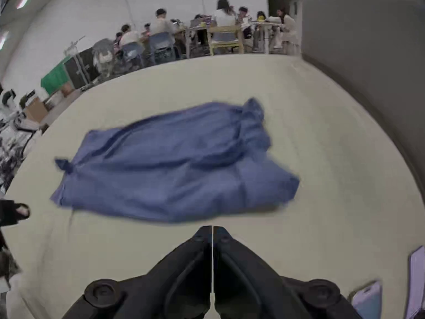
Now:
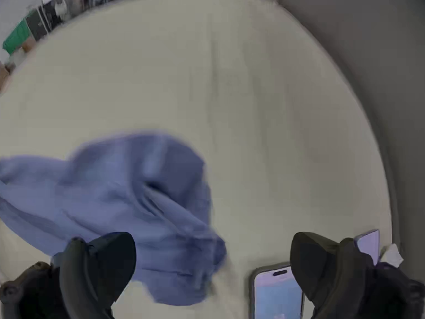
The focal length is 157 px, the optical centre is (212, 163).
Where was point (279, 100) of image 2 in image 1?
[350, 157]
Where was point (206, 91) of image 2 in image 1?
[300, 156]
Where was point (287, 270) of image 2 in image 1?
[373, 287]
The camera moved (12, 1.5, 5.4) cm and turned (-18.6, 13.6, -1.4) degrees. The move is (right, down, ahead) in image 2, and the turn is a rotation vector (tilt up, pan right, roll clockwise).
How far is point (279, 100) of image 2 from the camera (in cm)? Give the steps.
Match in image 1: (350, 157)
Lens distortion: too large to triangulate
Depth by eye ≈ 25.5 cm
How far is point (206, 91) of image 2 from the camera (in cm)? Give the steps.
Match in image 1: (300, 156)
Lens distortion: too large to triangulate
Depth by eye ≈ 24.4 cm
